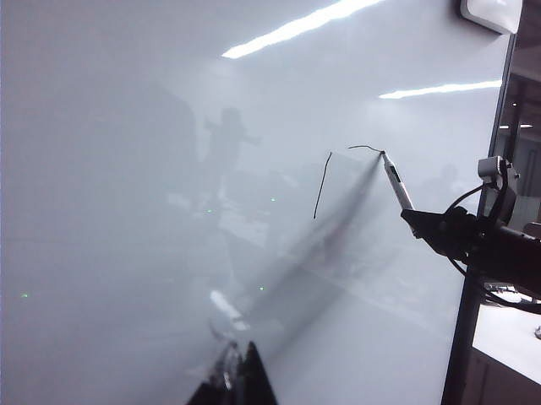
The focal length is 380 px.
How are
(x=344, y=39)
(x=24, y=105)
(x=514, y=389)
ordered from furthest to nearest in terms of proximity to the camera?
(x=514, y=389)
(x=344, y=39)
(x=24, y=105)

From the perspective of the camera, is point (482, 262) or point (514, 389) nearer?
point (482, 262)

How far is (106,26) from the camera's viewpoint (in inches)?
14.65

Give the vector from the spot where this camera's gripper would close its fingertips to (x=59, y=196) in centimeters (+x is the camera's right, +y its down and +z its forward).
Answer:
(-20.6, -4.5, 28.7)

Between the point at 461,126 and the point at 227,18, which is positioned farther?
the point at 461,126

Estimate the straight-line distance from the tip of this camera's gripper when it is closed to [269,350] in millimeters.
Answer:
455

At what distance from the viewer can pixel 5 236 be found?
365mm

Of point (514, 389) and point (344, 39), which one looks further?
point (514, 389)

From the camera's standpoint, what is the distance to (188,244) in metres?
0.45

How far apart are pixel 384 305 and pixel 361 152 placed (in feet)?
0.81

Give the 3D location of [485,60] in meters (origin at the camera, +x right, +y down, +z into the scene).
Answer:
(0.342, -0.236, 0.635)

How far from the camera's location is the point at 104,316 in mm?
423

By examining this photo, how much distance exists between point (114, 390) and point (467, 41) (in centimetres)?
69.5

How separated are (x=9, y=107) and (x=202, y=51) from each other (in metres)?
0.19

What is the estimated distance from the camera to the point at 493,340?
1.23 m

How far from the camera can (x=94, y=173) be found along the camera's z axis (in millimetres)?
392

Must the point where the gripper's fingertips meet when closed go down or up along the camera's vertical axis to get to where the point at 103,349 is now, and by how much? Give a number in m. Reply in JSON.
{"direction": "down", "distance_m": 0.125}

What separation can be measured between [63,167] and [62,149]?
0.057ft

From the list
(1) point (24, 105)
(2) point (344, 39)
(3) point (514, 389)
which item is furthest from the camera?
(3) point (514, 389)

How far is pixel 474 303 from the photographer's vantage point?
0.69m

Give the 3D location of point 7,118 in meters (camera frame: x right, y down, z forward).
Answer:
(-0.247, -0.078, 0.351)

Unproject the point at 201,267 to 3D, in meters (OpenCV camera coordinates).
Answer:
(-0.091, 0.077, 0.461)

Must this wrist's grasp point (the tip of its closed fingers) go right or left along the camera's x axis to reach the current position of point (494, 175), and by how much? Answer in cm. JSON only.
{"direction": "right", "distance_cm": 24.5}

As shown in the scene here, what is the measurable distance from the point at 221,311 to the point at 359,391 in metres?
0.28

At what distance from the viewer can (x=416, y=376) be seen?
2.182ft

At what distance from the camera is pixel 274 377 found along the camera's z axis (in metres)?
0.53

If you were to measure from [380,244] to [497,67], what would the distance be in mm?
368
